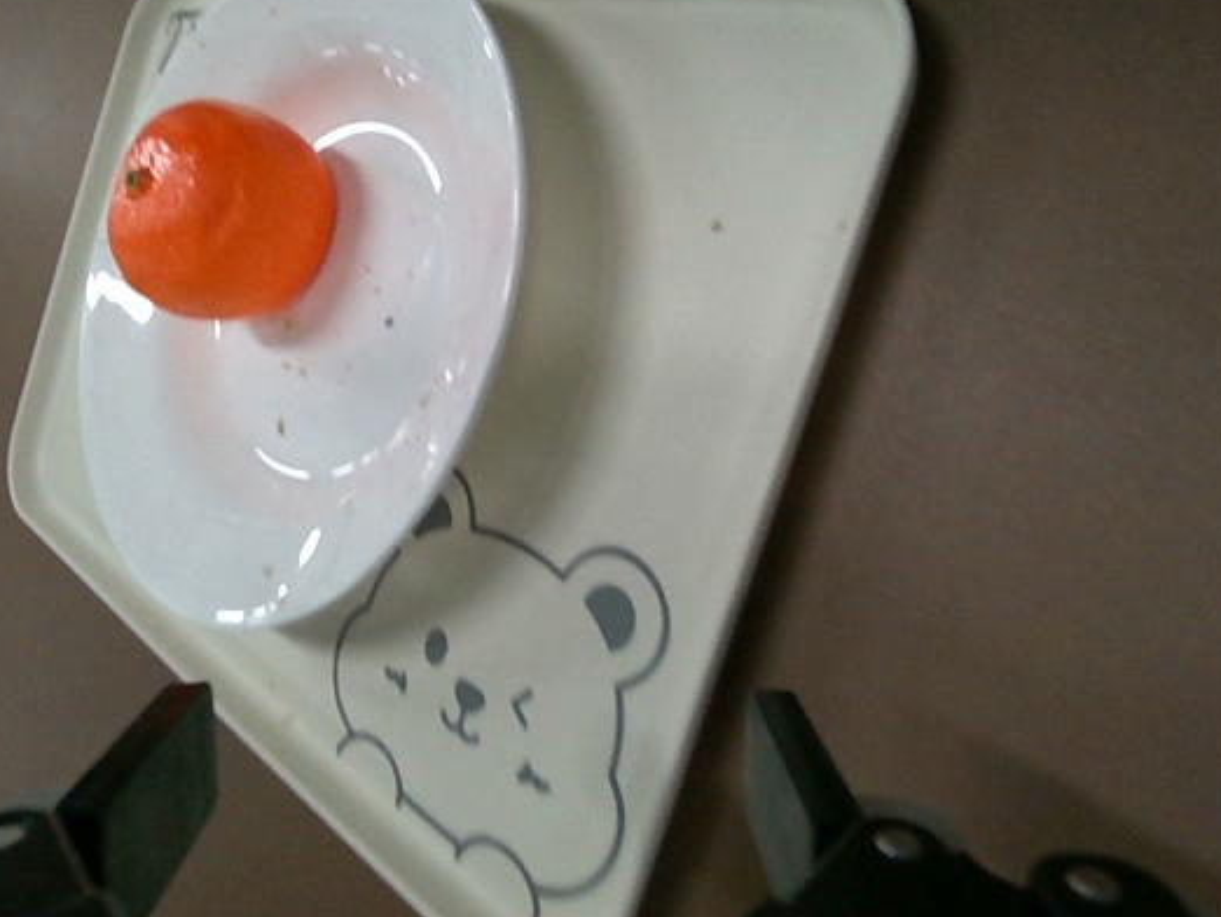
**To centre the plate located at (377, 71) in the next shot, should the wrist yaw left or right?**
left

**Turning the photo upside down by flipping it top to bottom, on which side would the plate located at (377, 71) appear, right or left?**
left

